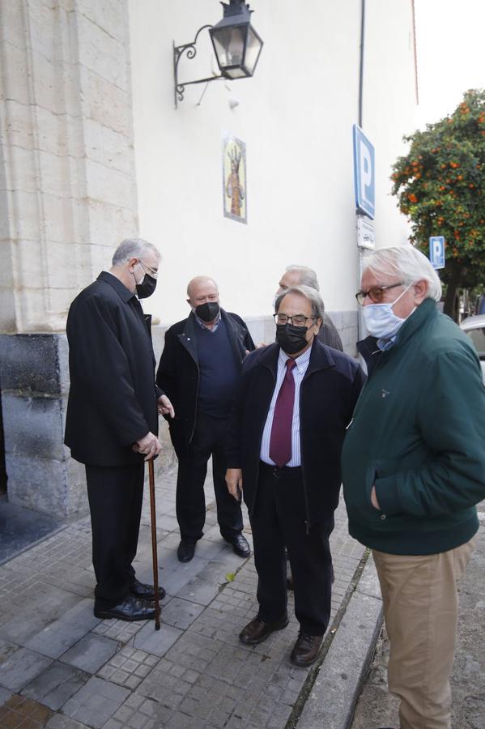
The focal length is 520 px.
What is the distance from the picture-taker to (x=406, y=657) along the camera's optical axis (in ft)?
5.76

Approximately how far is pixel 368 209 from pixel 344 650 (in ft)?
26.1

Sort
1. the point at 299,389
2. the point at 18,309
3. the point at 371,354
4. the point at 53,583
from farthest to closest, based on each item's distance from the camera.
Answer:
the point at 18,309
the point at 53,583
the point at 299,389
the point at 371,354

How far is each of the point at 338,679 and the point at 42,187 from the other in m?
3.51

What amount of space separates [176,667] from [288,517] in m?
0.85

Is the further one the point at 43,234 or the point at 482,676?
the point at 43,234

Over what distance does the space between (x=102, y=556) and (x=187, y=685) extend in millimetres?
737

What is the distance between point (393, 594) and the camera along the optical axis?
1788 millimetres

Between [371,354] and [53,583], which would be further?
[53,583]

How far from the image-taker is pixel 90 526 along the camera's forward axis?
12.3ft

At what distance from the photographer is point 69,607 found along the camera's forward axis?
9.24ft

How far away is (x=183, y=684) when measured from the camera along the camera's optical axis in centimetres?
227

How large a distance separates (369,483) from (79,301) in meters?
1.58

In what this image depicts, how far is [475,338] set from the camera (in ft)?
21.6

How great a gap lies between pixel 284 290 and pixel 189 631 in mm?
1787

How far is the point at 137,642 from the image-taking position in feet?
8.30

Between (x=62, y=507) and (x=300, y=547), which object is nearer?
(x=300, y=547)

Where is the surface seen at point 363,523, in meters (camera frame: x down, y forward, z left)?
(0.56, 1.80, -0.42)

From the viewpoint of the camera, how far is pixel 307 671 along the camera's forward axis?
2359 mm

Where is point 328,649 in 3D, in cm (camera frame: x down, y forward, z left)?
(139, 253, -42)

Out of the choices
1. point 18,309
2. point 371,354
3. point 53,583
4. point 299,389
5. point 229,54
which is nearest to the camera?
point 371,354

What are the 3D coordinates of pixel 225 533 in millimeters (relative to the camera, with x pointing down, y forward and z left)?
(1162, 3549, 117)

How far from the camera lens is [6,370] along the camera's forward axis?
12.6ft
